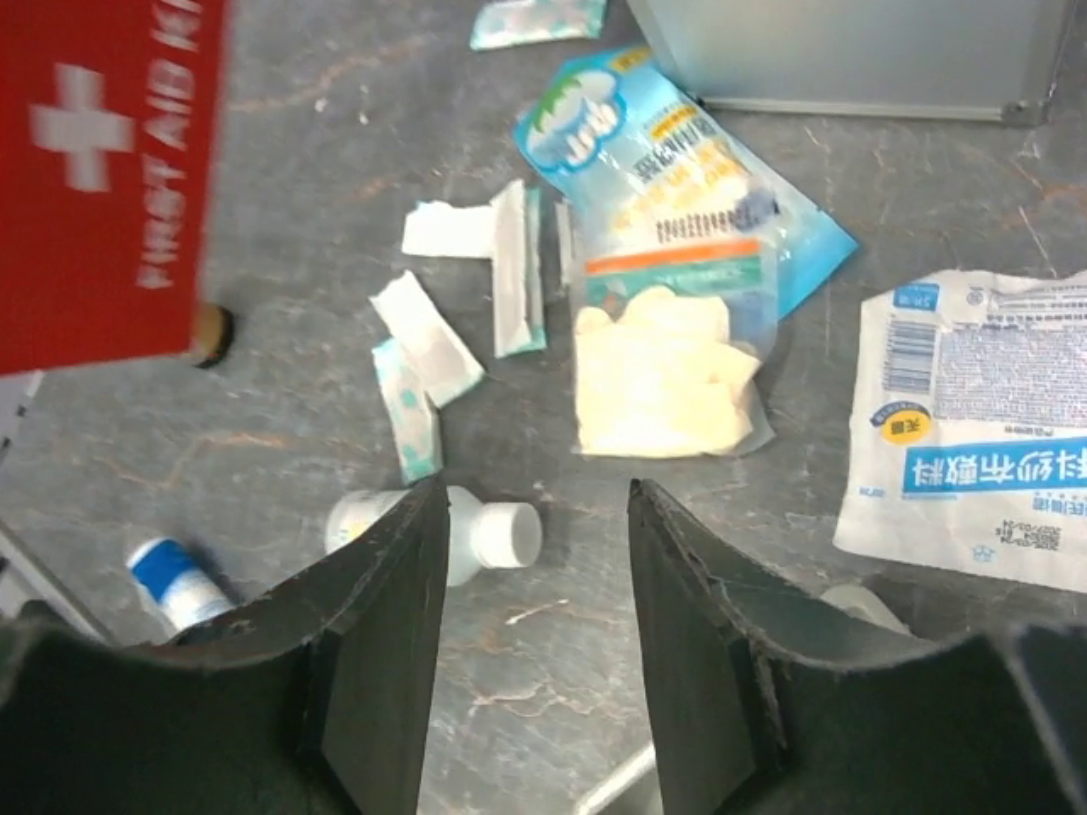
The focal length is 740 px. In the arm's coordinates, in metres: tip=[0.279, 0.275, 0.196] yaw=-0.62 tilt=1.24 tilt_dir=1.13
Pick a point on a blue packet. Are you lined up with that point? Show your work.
Blue packet: pixel (661, 179)
Where the gripper would land if it went straight down: (743, 568)
Error right in the image ≈ -0.016 m
Error up in the image ≈ 0.174 m
Image right, in the arm's axes = (cos(yaw), sin(yaw)) = (cos(-0.62), sin(-0.62)) = (0.814, -0.581)
Image up, in the arm's axes = (-sin(yaw), cos(yaw)) = (0.581, 0.814)
Move = error right · image right + error up · image up = -0.016 · (0.814, -0.581) + 0.174 · (0.581, 0.814) = (0.088, 0.151) m
Goal = tip + move = (0.279, 0.275) + (0.088, 0.151) = (0.367, 0.426) m
Distance to move = √(0.088² + 0.151²) = 0.175 m
Lined up (within 0.02 m)? 0.175 ≥ 0.02, so no
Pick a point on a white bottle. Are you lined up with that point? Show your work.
White bottle: pixel (496, 533)
Where the gripper would land if it went straight down: (743, 568)
Error right in the image ≈ -0.097 m
Error up in the image ≈ 0.015 m
Image right, in the arm's axes = (cos(yaw), sin(yaw)) = (cos(-0.62), sin(-0.62)) = (0.814, -0.581)
Image up, in the arm's axes = (-sin(yaw), cos(yaw)) = (0.581, 0.814)
Move = error right · image right + error up · image up = -0.097 · (0.814, -0.581) + 0.015 · (0.581, 0.814) = (-0.070, 0.069) m
Goal = tip + move = (0.279, 0.275) + (-0.070, 0.069) = (0.209, 0.344) m
Distance to move = √((-0.070)² + 0.069²) = 0.098 m
Lined up (within 0.02 m)? 0.098 ≥ 0.02, so no
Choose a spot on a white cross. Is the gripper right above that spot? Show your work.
White cross: pixel (80, 131)
Where the gripper would land if it went straight down: (743, 568)
Error right in the image ≈ -0.142 m
Error up in the image ≈ 0.118 m
Image right, in the arm's axes = (cos(yaw), sin(yaw)) = (cos(-0.62), sin(-0.62)) = (0.814, -0.581)
Image up, in the arm's axes = (-sin(yaw), cos(yaw)) = (0.581, 0.814)
Move = error right · image right + error up · image up = -0.142 · (0.814, -0.581) + 0.118 · (0.581, 0.814) = (-0.047, 0.179) m
Goal = tip + move = (0.279, 0.275) + (-0.047, 0.179) = (0.232, 0.454) m
Distance to move = √((-0.047)² + 0.179²) = 0.185 m
Lined up (within 0.02 m)? 0.185 ≥ 0.02, so no
